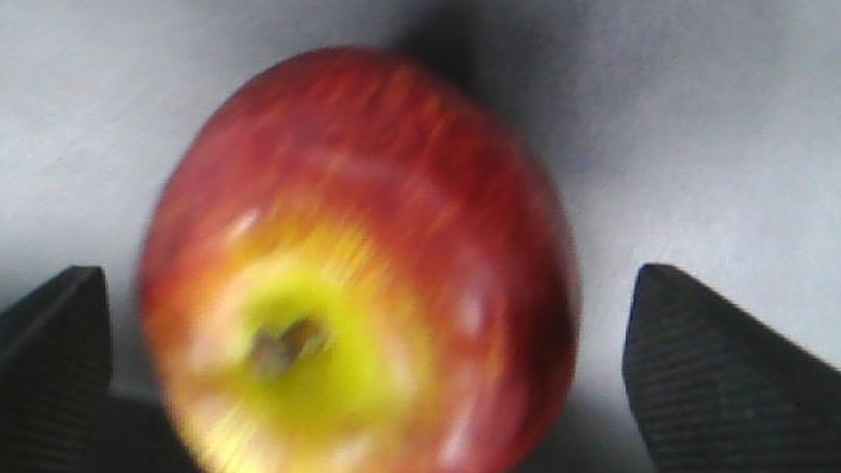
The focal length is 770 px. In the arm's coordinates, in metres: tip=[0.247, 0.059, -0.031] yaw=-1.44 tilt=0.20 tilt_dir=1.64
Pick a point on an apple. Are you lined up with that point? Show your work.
Apple: at (353, 278)
Spot straight below the gripper: (375, 327)
Gap right in the picture ≈ -0.001 m
Gap up in the picture ≈ 0.015 m
Picture right, in the arm's axes = (cos(yaw), sin(yaw)) = (cos(-1.44), sin(-1.44)) = (0.130, -0.991)
Picture up, in the arm's axes = (-sin(yaw), cos(yaw)) = (0.991, 0.130)
Move = gap right · picture right + gap up · picture up = -0.001 · (0.130, -0.991) + 0.015 · (0.991, 0.130) = (0.015, 0.003) m
New position = tip + move = (0.247, 0.059) + (0.015, 0.003) = (0.262, 0.062) m
Length of the move = √(0.015² + 0.003²) = 0.015 m
Lined up (within 0.02 m)? 0.015 < 0.02, so yes
